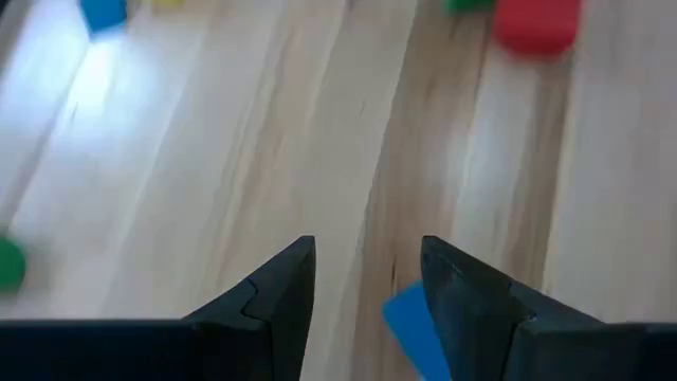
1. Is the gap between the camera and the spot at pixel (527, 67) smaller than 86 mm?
No
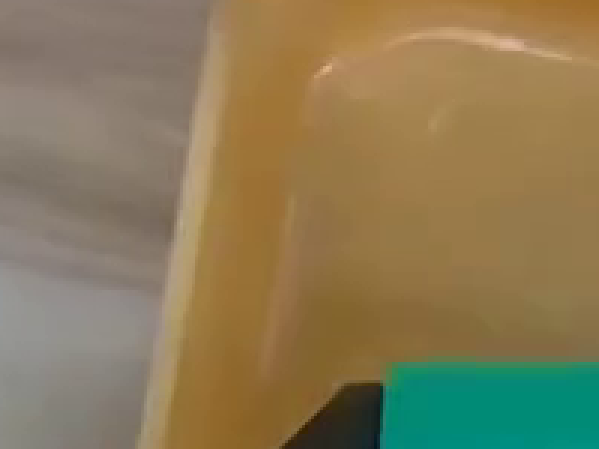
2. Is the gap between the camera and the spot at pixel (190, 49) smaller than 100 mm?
No
